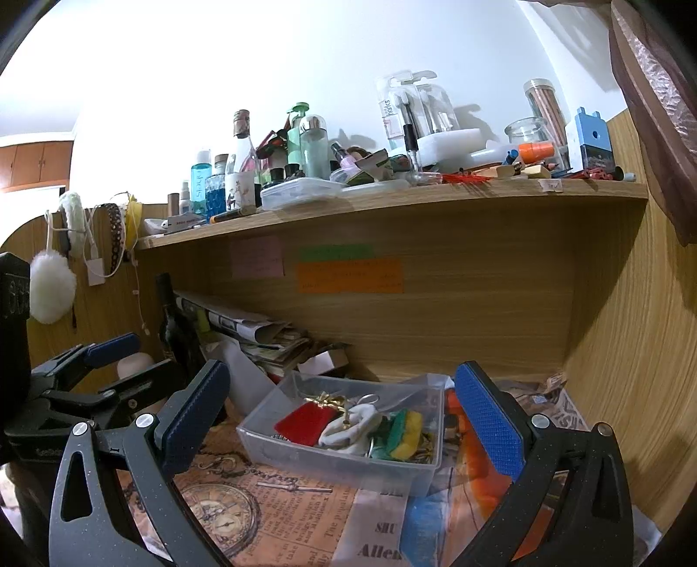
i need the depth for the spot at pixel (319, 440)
286 mm
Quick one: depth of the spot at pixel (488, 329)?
410 mm
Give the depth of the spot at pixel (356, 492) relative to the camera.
265 mm
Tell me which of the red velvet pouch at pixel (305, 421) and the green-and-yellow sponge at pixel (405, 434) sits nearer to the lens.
the green-and-yellow sponge
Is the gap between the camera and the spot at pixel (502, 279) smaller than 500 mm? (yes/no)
yes
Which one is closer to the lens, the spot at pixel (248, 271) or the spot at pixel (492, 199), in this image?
the spot at pixel (492, 199)
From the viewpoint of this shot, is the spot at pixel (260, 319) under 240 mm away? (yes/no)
no
